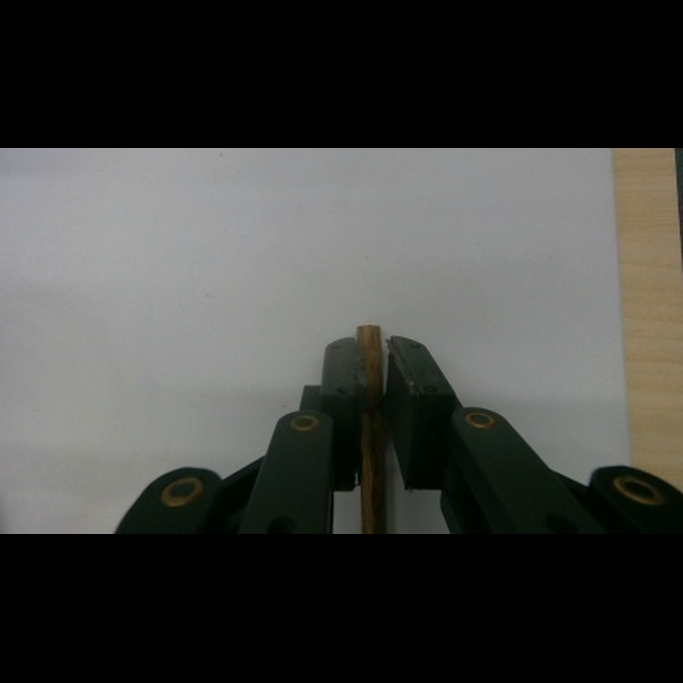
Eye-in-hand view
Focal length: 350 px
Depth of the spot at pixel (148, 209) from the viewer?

About 4.9 inches.

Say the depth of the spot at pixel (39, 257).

About 5.0 inches.

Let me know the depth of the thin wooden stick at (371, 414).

About 3.6 inches.

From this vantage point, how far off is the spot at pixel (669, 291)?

About 5.1 inches.

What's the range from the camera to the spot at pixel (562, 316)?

About 4.5 inches.

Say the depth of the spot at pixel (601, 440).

About 4.3 inches.

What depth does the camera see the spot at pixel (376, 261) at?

About 4.7 inches.

